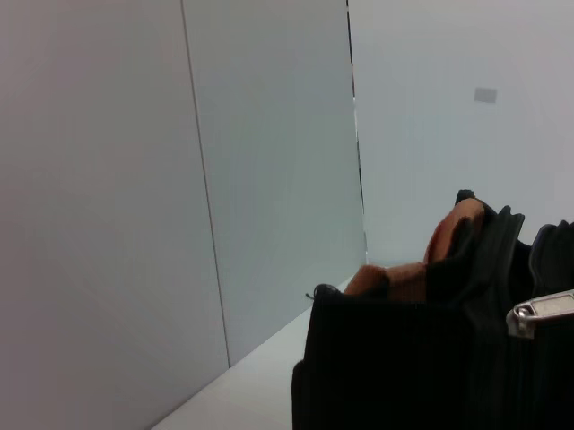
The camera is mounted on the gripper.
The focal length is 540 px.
<question>How far is the spot at pixel column 403, row 237 located from the spot at pixel column 200, row 411 (cm)? Number only.</question>
<answer>48.8</answer>
<question>For the log: distance between the spot at pixel column 396, row 139 and the spot at pixel column 235, row 380 (cm)? Number only.</question>
<answer>47.8</answer>
<question>Depth estimate for the spot at pixel column 86, row 99, please. I need it in cm. Number only.</question>
<answer>44.2</answer>
<question>Can you tell me whether the spot at pixel column 396, row 139 or the spot at pixel column 200, row 411 is closer to the camera?</question>
<answer>spot at pixel column 200, row 411</answer>
<question>Work out which of the spot at pixel column 135, row 260 and the spot at pixel column 403, row 237 is closer to the camera.</question>
<answer>spot at pixel column 135, row 260</answer>
<question>depth from camera for the spot at pixel column 88, row 187
I need it in cm. Number only.</question>
<answer>44.4</answer>
<question>Tell me how far into the scene the spot at pixel column 235, row 380 sits, measured from the camera. I need it in cm. Number only.</question>
<answer>59.2</answer>
